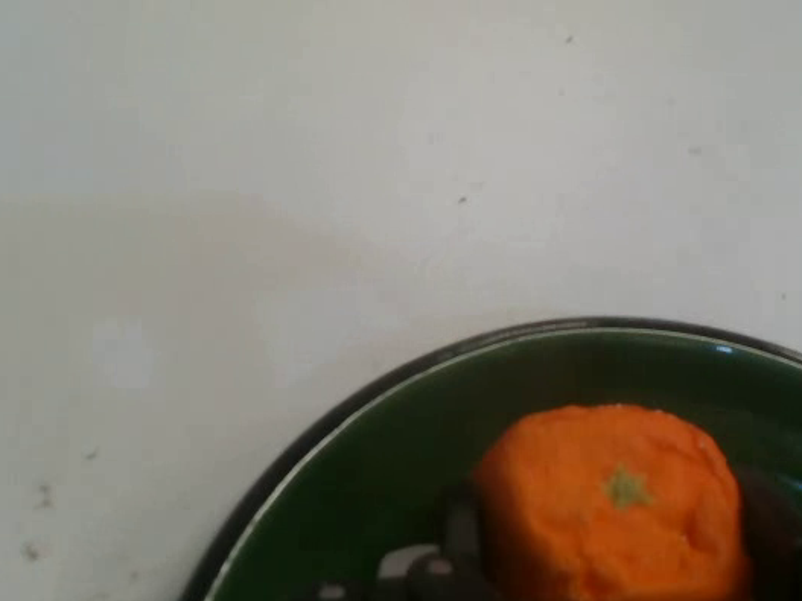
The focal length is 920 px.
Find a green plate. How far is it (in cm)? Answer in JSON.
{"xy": [358, 499], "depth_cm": 21.0}
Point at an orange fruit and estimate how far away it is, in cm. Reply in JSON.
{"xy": [618, 525], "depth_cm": 15.9}
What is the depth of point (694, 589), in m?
0.152
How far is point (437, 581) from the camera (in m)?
0.131
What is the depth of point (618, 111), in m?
0.330
